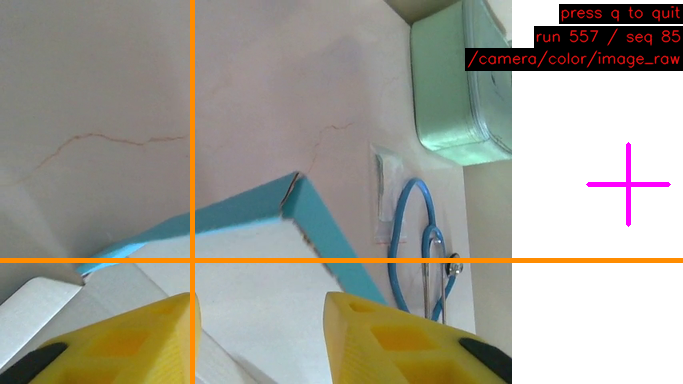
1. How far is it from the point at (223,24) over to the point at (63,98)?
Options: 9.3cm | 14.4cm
14.4cm
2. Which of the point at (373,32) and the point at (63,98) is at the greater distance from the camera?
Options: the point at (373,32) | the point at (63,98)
the point at (373,32)
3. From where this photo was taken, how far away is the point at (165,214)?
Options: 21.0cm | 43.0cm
21.0cm
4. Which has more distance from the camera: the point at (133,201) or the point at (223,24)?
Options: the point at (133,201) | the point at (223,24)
the point at (223,24)
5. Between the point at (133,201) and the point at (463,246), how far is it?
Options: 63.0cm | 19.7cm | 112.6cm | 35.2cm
63.0cm
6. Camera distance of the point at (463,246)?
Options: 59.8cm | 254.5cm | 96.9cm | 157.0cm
59.8cm
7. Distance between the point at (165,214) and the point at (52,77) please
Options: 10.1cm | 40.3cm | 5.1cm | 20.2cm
10.1cm
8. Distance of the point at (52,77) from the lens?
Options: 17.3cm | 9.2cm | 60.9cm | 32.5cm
17.3cm
